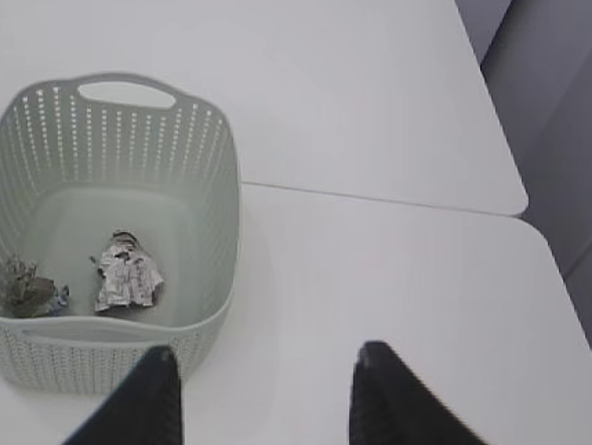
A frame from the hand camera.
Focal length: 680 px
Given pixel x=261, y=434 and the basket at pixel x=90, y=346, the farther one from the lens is pixel x=261, y=434.
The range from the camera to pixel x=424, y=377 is 0.48 m.
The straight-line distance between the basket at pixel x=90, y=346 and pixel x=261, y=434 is 0.13 m.
